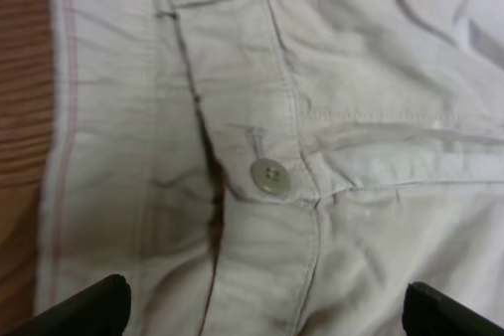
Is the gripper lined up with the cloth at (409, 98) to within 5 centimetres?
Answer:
Nope
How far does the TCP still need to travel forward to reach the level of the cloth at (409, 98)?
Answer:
Something like 9.1 centimetres.
